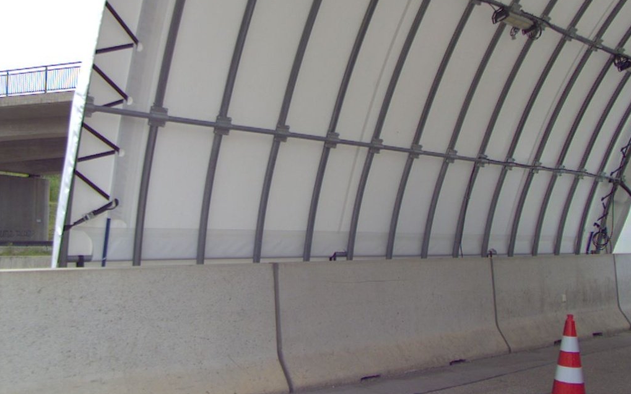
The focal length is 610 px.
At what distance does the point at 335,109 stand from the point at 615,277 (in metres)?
6.30

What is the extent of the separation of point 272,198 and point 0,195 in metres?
40.2

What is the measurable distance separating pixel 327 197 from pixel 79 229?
291cm

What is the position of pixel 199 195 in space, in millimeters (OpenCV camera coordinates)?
(-1133, -11, 5861)

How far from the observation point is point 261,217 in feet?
20.8

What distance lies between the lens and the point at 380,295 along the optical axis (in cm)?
661

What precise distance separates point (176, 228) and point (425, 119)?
3.50 m

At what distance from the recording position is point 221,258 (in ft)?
20.6

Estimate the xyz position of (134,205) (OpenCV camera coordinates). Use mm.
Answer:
(-1641, 72, 5391)

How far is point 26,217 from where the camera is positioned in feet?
137

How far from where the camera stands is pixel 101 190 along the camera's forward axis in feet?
16.7

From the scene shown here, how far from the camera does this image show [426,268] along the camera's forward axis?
7224mm

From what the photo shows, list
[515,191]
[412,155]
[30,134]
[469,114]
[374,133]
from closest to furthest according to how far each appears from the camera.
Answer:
[374,133] < [412,155] < [469,114] < [515,191] < [30,134]

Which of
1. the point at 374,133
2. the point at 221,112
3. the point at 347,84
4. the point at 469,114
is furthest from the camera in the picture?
the point at 469,114

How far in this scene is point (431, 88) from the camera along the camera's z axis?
7.56 m

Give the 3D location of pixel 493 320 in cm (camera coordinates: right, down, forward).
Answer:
(219, 149, 792)

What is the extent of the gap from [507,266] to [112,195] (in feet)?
17.4

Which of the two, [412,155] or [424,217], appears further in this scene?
[424,217]

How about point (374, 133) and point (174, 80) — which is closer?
point (174, 80)

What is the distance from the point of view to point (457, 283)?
24.8ft

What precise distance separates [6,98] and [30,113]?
1.64 meters

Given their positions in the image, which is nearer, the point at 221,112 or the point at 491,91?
the point at 221,112

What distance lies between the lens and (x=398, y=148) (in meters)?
7.46
